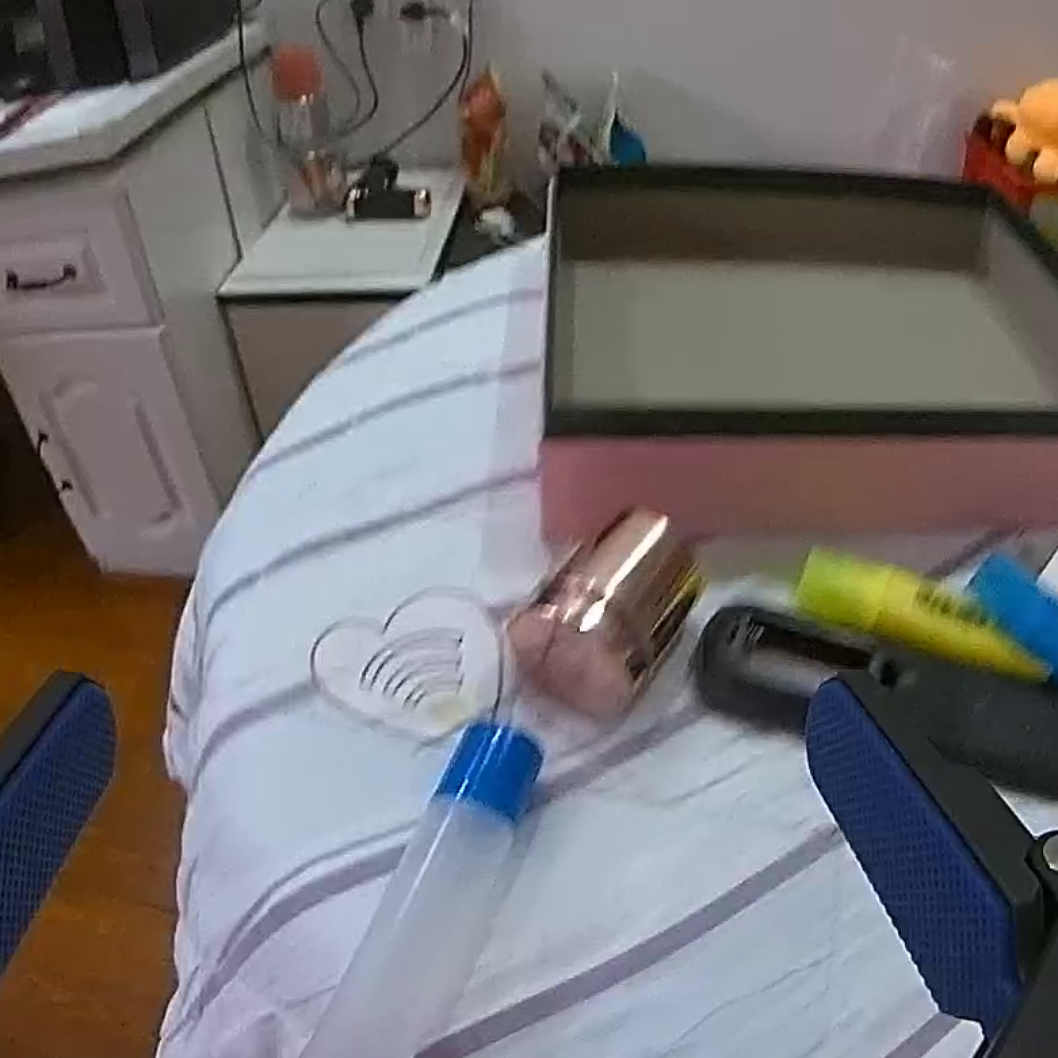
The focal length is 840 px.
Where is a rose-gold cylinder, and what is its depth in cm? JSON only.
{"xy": [606, 618], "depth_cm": 23.5}
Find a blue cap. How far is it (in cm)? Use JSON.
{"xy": [492, 771], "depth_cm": 21.5}
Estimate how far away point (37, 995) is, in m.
0.743
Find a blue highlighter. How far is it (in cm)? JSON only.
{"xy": [1034, 618], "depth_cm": 22.7}
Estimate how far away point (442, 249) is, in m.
1.130
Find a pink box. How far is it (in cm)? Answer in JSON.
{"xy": [771, 348], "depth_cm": 39.1}
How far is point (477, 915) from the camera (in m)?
0.199
